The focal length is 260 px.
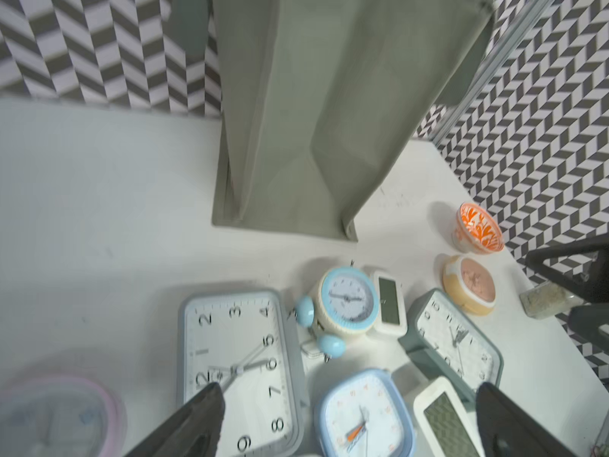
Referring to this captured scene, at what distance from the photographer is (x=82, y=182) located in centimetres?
34.1

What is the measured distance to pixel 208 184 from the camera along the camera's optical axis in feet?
1.30

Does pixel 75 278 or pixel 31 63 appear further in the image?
pixel 31 63

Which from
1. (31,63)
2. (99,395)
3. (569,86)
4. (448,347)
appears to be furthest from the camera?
(569,86)

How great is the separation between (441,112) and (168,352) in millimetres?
800

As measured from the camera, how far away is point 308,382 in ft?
0.94

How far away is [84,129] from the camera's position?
38.6cm

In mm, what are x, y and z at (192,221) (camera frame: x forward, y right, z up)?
(353, -143, 7)

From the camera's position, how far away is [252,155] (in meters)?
0.27

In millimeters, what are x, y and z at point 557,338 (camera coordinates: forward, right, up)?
(464, 525, -212)

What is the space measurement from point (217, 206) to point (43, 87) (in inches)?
10.50

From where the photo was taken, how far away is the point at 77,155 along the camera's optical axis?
0.36 m

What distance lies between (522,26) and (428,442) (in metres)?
0.81

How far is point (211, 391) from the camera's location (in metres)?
0.09

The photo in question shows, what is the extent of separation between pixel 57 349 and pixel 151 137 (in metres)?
0.28

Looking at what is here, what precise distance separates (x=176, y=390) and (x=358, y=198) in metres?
0.30

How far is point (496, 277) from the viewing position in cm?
50.3

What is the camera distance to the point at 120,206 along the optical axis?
33.6 centimetres

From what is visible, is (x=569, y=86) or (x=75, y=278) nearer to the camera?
(x=75, y=278)

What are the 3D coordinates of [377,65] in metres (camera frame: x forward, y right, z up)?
(0.248, 0.072, 0.147)

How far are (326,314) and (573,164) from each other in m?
0.66

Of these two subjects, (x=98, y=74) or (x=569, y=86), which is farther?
(x=569, y=86)

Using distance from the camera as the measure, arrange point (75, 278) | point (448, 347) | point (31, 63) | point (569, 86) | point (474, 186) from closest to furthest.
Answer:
point (75, 278), point (448, 347), point (31, 63), point (569, 86), point (474, 186)
